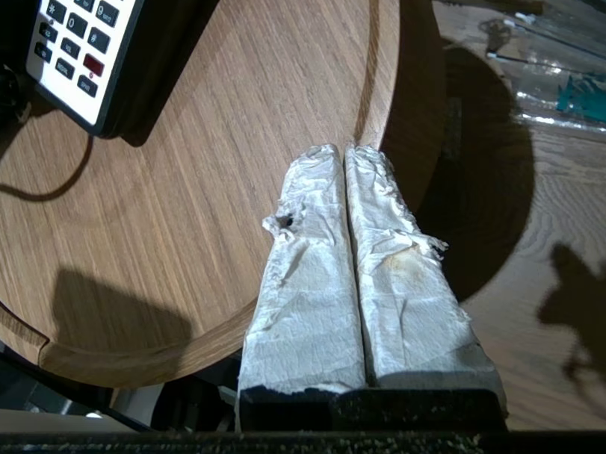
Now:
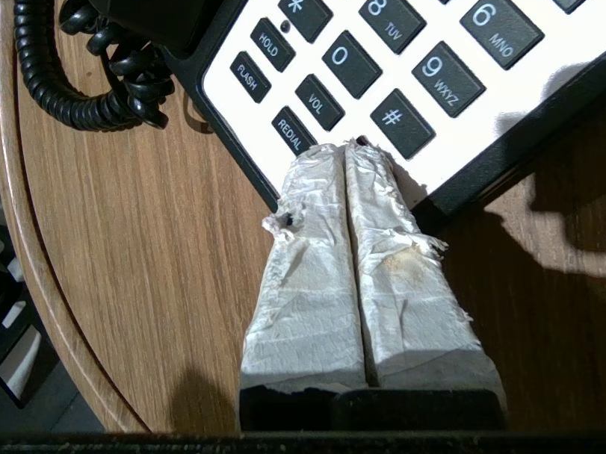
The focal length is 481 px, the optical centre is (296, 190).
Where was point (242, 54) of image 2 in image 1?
[46, 50]
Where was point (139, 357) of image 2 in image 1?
[30, 285]
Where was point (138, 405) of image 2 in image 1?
[33, 321]
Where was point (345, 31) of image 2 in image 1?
[85, 20]
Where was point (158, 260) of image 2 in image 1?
[34, 211]
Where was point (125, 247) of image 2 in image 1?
[14, 215]
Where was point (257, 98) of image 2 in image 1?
[57, 69]
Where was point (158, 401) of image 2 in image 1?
[46, 309]
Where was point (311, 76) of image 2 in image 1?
[76, 47]
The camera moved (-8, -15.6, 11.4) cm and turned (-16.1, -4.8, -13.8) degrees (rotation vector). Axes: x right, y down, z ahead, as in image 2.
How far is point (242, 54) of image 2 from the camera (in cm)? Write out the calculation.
In image 1: (46, 50)
Lens distortion: small
Without the rotation = (46, 50) rotated by (16.1, 4.8, 13.8) degrees = (123, -165)
Disparity in y = -165 - 54 = -219 px
Pixels from centre = -165 - 190 = -355 px
Depth = (focal length * move down - pixels from centre * move ahead) / disparity = (481 * (-15.6) - (-355) * 11.4) / (-219) = (-7503.6 - (-4047)) / (-219) = -3456.6 / (-219) = 15.8 cm
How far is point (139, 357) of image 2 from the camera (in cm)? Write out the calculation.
In image 1: (30, 285)
Lens distortion: small
Without the rotation = (30, 285) rotated by (16.1, 4.8, 13.8) degrees = (81, 90)
Disparity in y = 90 - 357 = -267 px
Pixels from centre = 90 - 190 = -100 px
Depth = (focal length * move down - pixels from centre * move ahead) / disparity = (481 * (-15.6) - (-100) * 11.4) / (-267) = (-7503.6 - (-1140)) / (-267) = -6363.6 / (-267) = 23.8 cm
